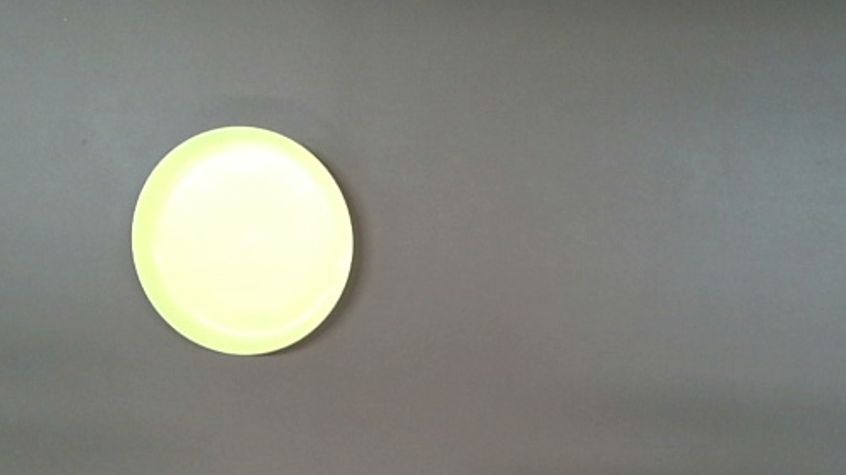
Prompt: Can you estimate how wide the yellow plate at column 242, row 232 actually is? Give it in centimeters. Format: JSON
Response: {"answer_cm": 18.9}

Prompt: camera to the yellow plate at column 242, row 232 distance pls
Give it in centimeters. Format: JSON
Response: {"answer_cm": 55.3}

